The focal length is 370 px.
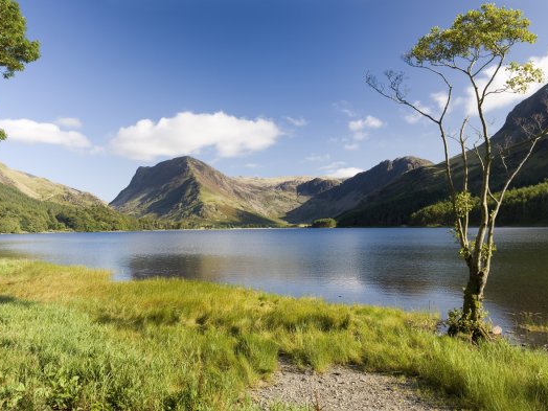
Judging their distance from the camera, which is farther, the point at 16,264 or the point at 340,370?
the point at 16,264

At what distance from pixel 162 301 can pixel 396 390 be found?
16.5 metres

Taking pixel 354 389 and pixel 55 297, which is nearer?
pixel 354 389

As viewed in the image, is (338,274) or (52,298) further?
(338,274)

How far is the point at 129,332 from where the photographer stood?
1541cm

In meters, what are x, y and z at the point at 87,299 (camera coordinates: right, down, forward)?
(-12.08, 6.09, 23.92)

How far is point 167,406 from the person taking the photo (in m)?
7.71

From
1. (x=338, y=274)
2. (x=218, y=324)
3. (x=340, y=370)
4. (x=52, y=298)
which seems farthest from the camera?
(x=338, y=274)

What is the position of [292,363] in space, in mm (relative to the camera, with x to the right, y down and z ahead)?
(615, 5367, 12656)

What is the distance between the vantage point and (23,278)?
35190mm

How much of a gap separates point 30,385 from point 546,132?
19.7 m

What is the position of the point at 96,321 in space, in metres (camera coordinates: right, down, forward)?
(-8.37, 5.48, 17.46)

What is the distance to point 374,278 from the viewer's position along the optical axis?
145ft

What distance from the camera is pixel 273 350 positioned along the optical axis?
12.9m

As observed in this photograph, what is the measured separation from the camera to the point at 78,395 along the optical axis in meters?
7.94

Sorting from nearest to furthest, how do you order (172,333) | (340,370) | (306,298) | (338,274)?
(340,370) → (172,333) → (306,298) → (338,274)

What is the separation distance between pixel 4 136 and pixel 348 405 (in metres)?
30.1

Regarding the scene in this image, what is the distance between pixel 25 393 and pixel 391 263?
58191 mm

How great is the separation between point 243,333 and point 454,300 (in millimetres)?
22078

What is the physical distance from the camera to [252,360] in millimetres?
11937

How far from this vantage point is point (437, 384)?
33.1 feet

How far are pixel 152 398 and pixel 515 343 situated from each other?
18.2 metres

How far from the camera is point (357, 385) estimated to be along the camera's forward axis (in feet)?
34.6
